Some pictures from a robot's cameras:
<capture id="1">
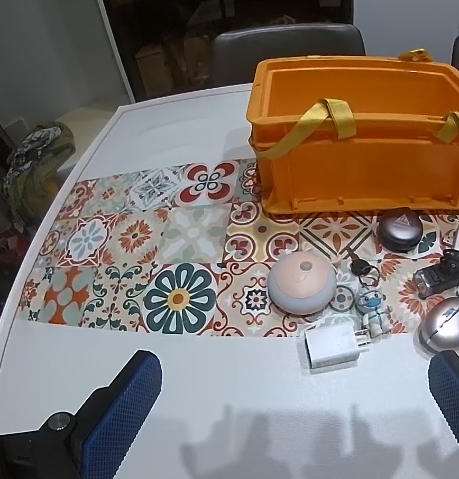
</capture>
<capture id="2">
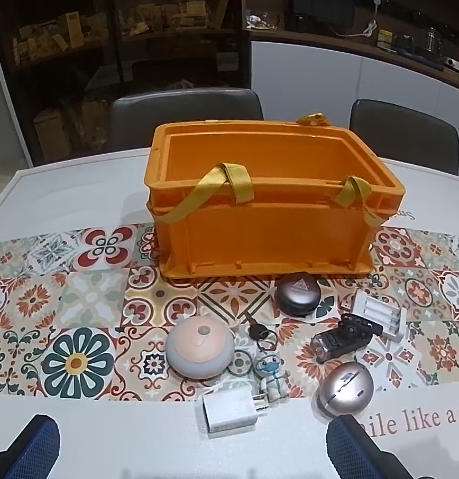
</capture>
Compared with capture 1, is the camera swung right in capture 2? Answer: yes
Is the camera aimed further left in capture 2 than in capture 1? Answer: no
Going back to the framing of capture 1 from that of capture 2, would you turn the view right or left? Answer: left
